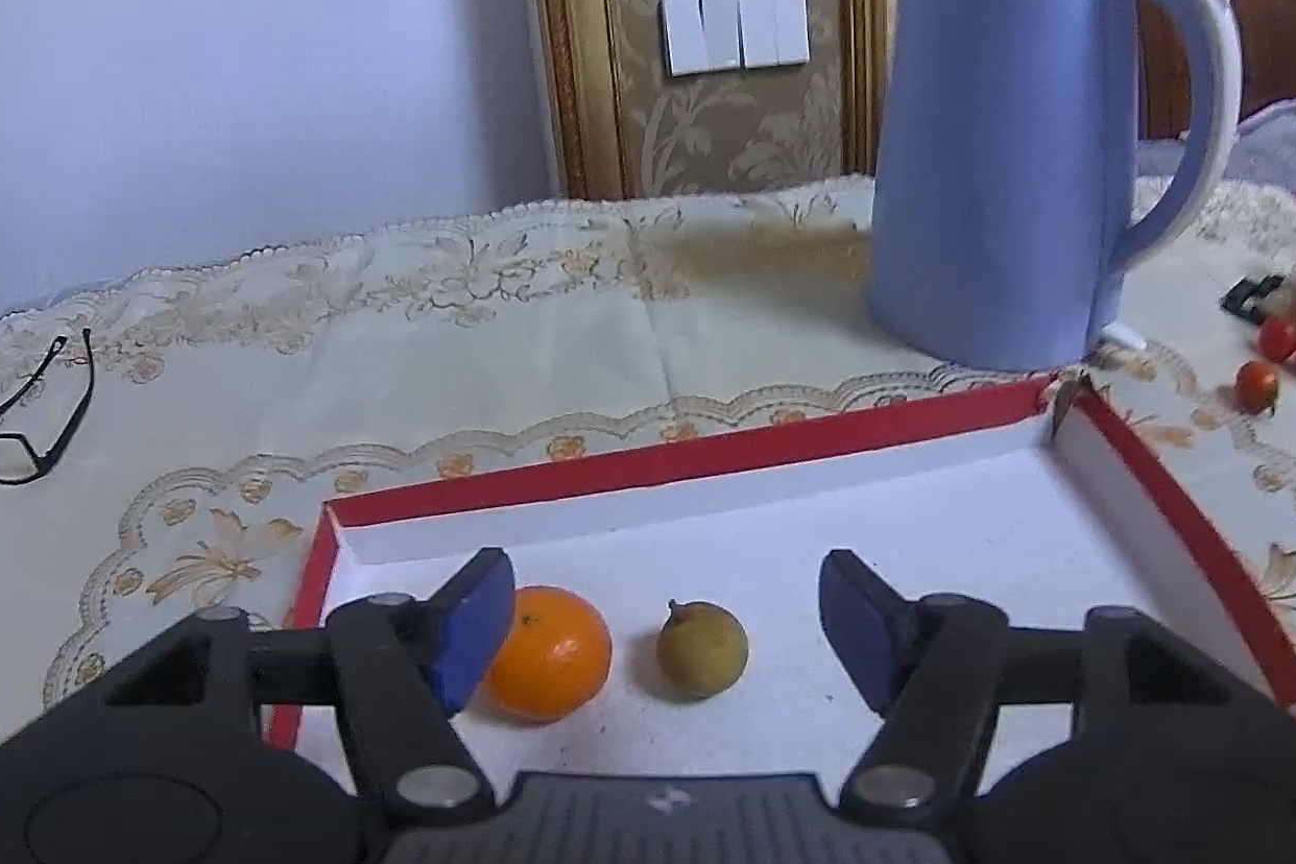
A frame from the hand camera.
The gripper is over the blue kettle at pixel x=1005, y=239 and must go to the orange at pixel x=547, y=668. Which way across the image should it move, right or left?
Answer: left
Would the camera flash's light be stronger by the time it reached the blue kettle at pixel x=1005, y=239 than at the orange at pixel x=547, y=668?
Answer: no
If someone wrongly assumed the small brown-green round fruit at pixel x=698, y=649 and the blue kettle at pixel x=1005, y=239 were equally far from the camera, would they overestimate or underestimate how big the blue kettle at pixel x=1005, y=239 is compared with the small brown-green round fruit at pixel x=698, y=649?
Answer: underestimate
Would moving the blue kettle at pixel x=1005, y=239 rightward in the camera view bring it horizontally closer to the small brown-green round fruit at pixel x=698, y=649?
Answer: no
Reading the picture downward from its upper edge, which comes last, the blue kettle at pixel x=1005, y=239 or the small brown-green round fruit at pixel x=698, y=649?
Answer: the small brown-green round fruit
